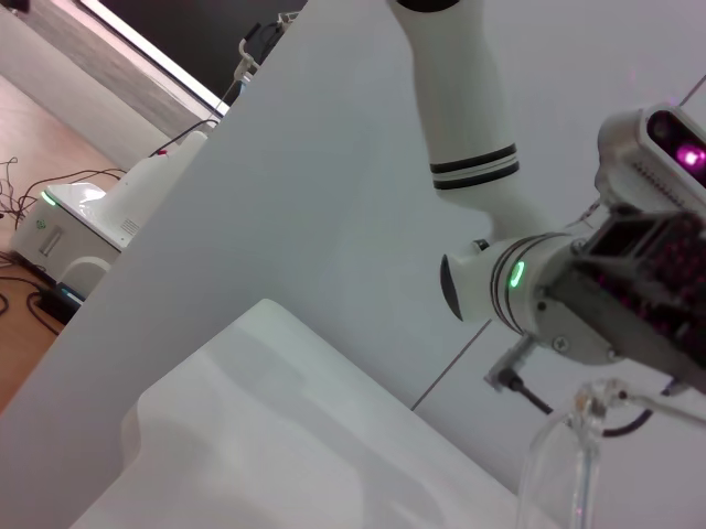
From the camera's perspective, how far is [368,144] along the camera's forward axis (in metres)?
0.73

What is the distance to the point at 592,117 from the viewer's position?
2.288 ft

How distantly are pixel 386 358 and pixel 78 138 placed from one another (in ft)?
9.05

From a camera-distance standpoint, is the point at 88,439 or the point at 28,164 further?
the point at 28,164

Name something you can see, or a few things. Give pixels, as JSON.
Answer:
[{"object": "glasses", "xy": [574, 442]}]

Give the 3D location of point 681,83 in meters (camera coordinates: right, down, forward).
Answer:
(0.325, -0.186, 0.684)

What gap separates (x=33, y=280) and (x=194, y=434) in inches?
62.15

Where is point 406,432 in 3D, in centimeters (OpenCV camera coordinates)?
(4.7, 16.8, 67.7)

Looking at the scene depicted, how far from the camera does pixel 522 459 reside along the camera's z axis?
2.515ft

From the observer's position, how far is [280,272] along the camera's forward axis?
0.76 meters

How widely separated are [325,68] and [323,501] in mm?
461

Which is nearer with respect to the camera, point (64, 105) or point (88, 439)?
point (88, 439)

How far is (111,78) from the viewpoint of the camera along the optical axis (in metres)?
3.87

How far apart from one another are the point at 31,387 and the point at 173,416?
1.655 feet

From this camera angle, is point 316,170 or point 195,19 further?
point 195,19

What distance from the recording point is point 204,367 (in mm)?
490

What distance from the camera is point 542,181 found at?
2.339 ft

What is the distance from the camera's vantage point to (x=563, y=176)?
710mm
